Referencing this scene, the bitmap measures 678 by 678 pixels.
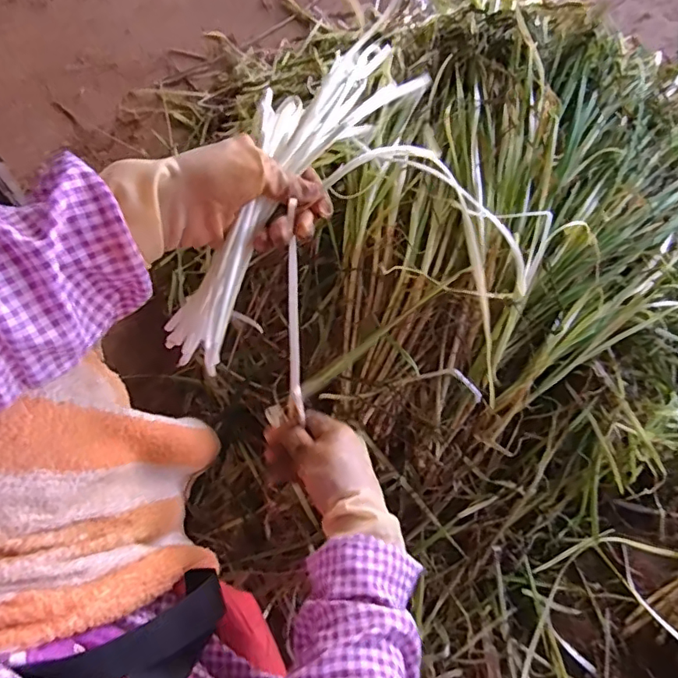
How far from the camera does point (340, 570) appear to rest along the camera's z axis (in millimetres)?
391

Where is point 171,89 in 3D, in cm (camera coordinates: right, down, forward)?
(-29.6, -44.0, 95.5)

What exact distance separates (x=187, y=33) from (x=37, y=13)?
0.977 feet

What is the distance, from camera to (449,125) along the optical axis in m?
0.611

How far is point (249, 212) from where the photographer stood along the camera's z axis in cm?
39.4

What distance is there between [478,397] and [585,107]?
0.372 metres

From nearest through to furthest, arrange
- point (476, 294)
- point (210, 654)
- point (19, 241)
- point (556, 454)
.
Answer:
1. point (19, 241)
2. point (210, 654)
3. point (476, 294)
4. point (556, 454)

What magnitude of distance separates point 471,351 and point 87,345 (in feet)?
1.315

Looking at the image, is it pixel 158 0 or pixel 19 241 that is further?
pixel 158 0

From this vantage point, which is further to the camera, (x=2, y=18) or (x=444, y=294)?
(x=2, y=18)

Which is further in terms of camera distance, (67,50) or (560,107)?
(67,50)

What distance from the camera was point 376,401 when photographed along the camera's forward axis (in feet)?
1.949

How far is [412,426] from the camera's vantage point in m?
0.607

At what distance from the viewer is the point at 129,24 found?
3.356 feet

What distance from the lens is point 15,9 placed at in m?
1.021

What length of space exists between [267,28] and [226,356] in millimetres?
673

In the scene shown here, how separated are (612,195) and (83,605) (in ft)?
2.145

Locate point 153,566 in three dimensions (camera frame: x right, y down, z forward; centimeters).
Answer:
(-14.7, 18.1, 42.9)

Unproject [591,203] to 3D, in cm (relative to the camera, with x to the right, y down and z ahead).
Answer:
(29.0, -15.6, 62.2)

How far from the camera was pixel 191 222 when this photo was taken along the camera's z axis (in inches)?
14.37

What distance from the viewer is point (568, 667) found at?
2.152ft

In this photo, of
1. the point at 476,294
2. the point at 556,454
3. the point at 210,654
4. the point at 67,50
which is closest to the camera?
the point at 210,654

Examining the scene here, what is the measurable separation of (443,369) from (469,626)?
12.91 inches
